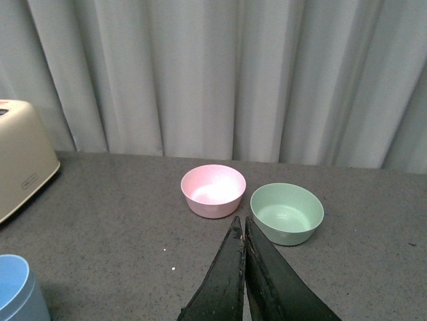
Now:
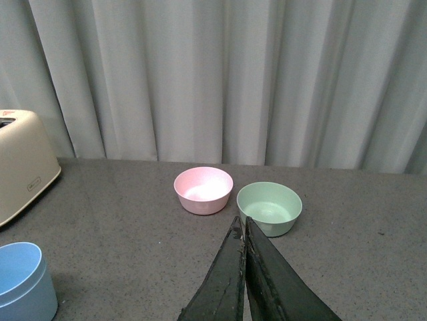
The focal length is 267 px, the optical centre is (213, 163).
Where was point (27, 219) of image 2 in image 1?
[22, 220]
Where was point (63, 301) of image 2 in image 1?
[57, 318]
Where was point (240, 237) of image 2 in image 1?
on the gripper
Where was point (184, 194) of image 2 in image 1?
[192, 195]
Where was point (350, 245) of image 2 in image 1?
[377, 258]
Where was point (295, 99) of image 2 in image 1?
[315, 91]
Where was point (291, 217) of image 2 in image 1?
[311, 224]
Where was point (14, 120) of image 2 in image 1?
[7, 111]
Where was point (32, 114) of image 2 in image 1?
[27, 104]
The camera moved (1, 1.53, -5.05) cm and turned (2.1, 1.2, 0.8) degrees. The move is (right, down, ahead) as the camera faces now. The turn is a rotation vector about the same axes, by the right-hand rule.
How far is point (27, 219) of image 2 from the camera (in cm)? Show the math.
Match in image 1: (22, 220)
Lens distortion: small
Without the rotation = (22, 220) rotated by (-2.1, -1.2, -0.8) degrees = (13, 234)
Shift in y = 234 − 219 = 15 px
Pixels from centre = 234 − 163 = 71 px
Depth = (focal length × move down − pixels from centre × move ahead) / shift = (267 × 1.53 − 71 × (-5.05)) / 15 = (408.51 − (-358.55)) / 15 = 767.06 / 15 = 51.1 cm
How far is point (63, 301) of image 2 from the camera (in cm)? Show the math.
Match in image 1: (57, 318)
Lens distortion: small
Without the rotation = (57, 318) rotated by (-2.1, -1.2, -0.8) degrees = (48, 336)
Shift in y = 336 − 301 = 35 px
Pixels from centre = 336 − 163 = 173 px
Depth = (focal length × move down − pixels from centre × move ahead) / shift = (267 × 1.53 − 173 × (-5.05)) / 35 = (408.51 − (-873.65)) / 35 = 1282.16 / 35 = 36.6 cm
